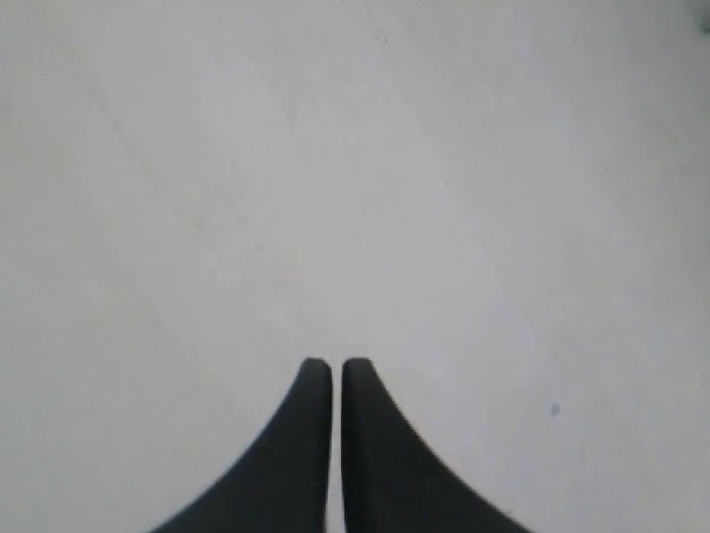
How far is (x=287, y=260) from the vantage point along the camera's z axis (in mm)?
233

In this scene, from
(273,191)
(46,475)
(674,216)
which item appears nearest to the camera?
(46,475)

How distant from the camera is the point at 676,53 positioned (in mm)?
306

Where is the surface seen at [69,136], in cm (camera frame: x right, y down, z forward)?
(-10.4, -4.7, 20.8)

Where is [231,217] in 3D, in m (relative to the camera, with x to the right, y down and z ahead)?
(-0.049, -0.019, 0.226)

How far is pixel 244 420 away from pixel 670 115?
0.261m

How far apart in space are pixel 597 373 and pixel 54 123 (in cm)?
25.6

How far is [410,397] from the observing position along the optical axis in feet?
0.813

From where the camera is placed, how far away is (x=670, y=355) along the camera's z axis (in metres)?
0.293

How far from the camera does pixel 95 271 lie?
0.684ft

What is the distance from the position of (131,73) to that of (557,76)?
19.5 centimetres

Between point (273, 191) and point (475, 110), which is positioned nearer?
point (273, 191)

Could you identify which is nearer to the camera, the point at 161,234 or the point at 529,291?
the point at 161,234

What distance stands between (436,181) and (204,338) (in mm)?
120

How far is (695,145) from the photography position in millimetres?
307

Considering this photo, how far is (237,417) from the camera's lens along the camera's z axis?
22.1cm

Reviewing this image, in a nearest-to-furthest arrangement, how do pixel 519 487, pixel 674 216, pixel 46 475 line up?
pixel 46 475, pixel 519 487, pixel 674 216

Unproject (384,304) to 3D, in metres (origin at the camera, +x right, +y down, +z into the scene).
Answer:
(0.013, 0.016, 0.246)

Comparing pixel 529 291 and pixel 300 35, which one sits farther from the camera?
pixel 529 291

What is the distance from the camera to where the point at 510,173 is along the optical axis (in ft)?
0.885

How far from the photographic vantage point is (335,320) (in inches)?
9.40

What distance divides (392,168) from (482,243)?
0.054 meters

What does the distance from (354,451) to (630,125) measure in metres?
0.265
